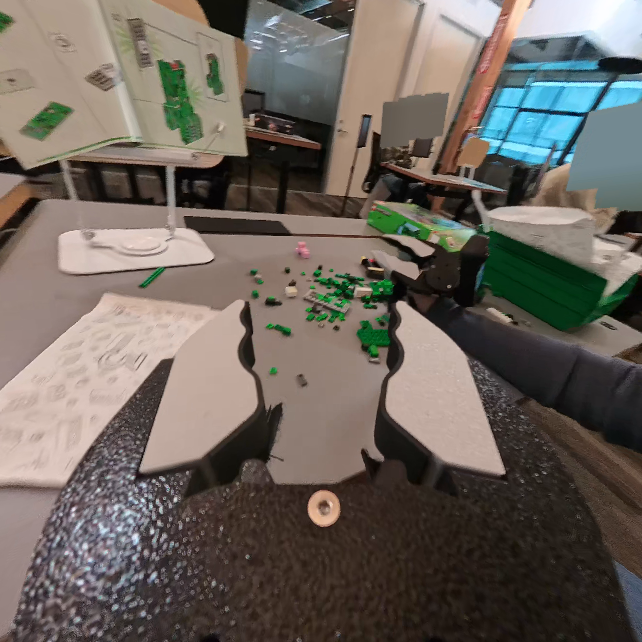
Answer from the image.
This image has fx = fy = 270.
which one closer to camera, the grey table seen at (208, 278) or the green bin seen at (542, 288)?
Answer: the grey table
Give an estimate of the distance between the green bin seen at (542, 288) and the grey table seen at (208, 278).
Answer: 68.8 centimetres
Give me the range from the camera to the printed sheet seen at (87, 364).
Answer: 26.6 centimetres
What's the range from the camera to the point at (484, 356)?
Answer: 42.0 centimetres
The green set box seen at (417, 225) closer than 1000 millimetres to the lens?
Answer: yes
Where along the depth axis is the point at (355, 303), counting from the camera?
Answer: 50.3 centimetres
